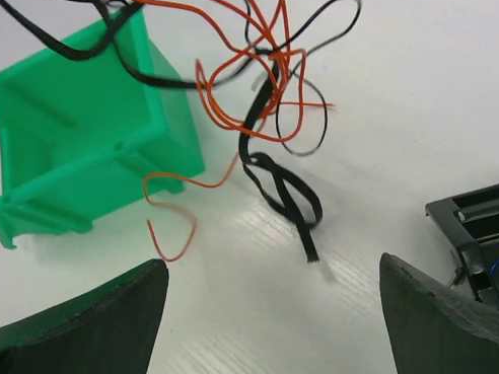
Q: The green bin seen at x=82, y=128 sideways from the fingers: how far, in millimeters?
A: 184 mm to the left to line up with the green bin seen at x=82, y=128.
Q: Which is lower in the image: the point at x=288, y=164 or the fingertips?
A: The fingertips are lower in the image.
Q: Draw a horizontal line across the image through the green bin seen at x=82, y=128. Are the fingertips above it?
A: No.
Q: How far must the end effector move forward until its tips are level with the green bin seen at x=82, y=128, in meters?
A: 0.221 m in the pointing direction.
